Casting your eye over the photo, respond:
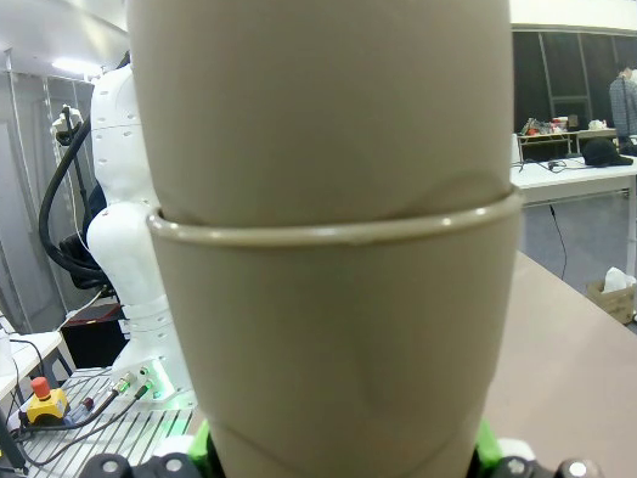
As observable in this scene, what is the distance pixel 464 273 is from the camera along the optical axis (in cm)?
6.4

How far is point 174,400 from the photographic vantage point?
79.0cm

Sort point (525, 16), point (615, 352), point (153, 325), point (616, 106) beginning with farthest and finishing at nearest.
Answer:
point (525, 16)
point (616, 106)
point (153, 325)
point (615, 352)

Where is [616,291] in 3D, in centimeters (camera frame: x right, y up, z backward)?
(162.8, -26.4, -196.6)

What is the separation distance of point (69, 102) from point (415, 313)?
5475 millimetres

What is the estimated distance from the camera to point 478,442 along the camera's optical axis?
95mm

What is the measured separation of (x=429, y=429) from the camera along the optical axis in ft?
0.24

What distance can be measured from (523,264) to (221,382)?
85.0 centimetres

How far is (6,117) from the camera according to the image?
10.451ft

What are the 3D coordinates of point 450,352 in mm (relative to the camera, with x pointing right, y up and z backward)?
(22, -19, -68)

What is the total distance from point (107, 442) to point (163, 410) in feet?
0.43

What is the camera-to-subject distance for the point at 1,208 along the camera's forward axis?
3113mm

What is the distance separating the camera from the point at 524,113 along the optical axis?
5.47m

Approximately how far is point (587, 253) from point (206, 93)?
143.97 inches

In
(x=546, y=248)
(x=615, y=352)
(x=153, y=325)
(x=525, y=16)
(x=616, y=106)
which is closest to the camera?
(x=615, y=352)

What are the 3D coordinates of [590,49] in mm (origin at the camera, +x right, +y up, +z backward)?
(4079, 2913, -5220)

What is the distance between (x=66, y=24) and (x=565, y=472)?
13.903 ft

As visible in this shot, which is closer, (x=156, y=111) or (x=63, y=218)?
(x=156, y=111)

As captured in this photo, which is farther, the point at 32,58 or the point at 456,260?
the point at 32,58

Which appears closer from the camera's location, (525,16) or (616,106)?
(616,106)

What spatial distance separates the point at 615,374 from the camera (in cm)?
41.2

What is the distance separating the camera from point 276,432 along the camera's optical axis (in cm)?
7.2

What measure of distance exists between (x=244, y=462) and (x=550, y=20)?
6.98m
